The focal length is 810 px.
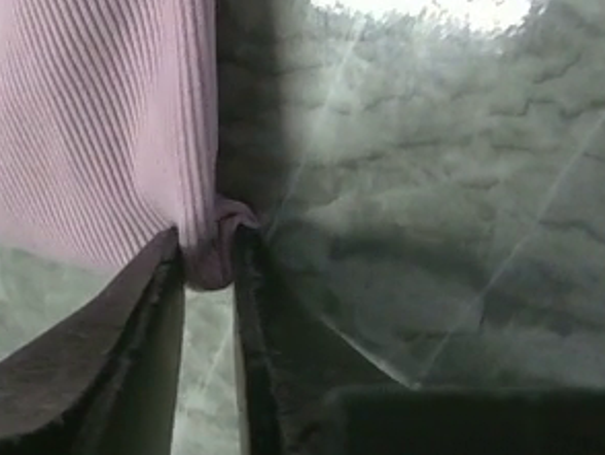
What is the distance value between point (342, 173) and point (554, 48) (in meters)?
0.041

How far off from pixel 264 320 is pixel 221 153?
5.0cm

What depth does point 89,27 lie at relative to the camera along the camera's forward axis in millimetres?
132

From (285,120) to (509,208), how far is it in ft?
0.128

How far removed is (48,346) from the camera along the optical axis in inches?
3.60

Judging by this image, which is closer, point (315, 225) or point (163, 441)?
point (163, 441)

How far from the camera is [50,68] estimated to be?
0.456 feet

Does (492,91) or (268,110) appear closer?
(492,91)

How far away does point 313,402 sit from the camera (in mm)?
77

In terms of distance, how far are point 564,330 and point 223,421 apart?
0.294 ft

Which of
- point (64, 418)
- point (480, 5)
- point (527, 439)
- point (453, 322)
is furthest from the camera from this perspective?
point (453, 322)

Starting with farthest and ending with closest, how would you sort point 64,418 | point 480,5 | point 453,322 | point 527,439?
1. point 453,322
2. point 480,5
3. point 64,418
4. point 527,439

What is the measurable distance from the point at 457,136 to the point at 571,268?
23 mm

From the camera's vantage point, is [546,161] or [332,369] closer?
[332,369]

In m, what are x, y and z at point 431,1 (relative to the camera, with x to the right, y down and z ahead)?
(0.017, -0.030, 0.107)

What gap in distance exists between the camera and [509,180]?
0.113 metres

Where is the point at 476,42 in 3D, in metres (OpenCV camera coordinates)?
(0.023, -0.024, 0.106)

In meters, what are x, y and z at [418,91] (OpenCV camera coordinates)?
(0.016, -0.019, 0.115)

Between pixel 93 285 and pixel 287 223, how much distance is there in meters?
0.070

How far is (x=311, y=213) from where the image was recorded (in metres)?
0.138

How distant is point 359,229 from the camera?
0.436ft

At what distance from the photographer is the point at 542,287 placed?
11.7 cm

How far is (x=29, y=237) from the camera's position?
6.76 inches
